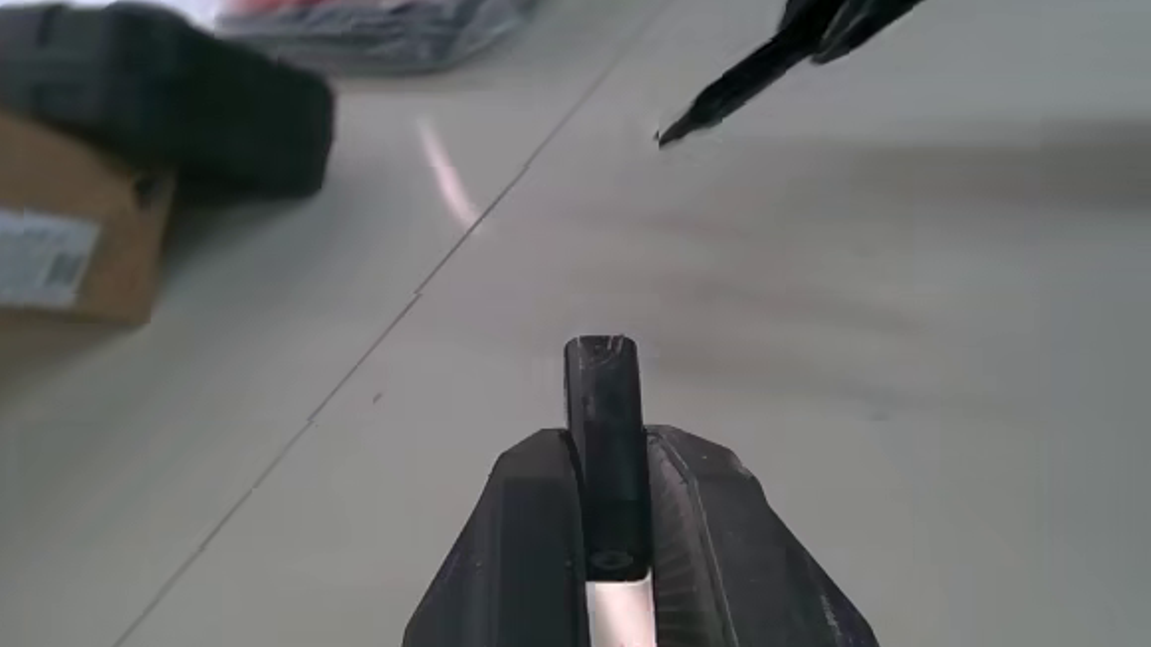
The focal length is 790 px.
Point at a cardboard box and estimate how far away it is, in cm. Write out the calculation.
Pixel: (20, 189)
Edges: (2, 306), (37, 124)
Apparent span = sqrt((37 - 2)**2 + (306 - 124)**2) = 185 px
Real span ~ 8.0 cm
Distance = focal length * real span / apparent span = 790 * 8.0 / 185 = 34.2 cm
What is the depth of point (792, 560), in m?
0.07
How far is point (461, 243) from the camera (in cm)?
38.2
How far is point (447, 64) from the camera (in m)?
0.54
